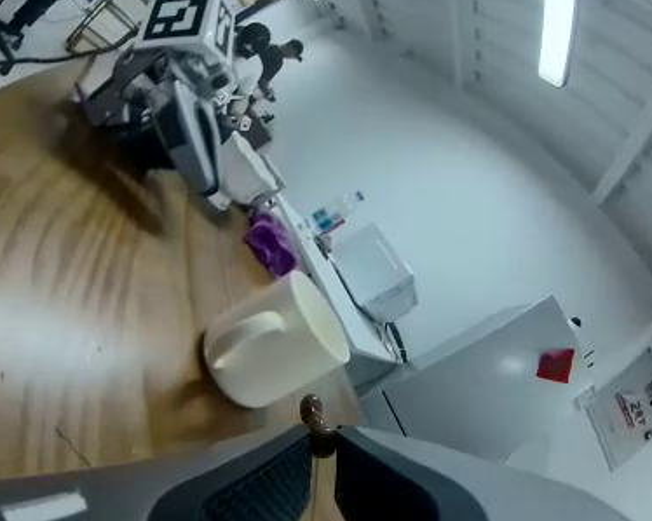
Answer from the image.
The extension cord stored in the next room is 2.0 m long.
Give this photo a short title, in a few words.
Mug on a Wooden Table
Given pixel (379, 171) and pixel (469, 368), return the one farther from the camera.
pixel (379, 171)
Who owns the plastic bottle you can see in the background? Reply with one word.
Unknown
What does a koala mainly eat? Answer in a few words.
Eucalyptus leaves
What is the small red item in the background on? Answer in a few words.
A large white surface
how far is it the mug at (274, 342) to pixel (379, 171)
Give it in meters.
2.29 metres
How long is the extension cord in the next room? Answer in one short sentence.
The extension cord is 2.0 m long.
Can you tell if the mug at (274, 342) is closer to the camera than pixel (377, 216)?
yes
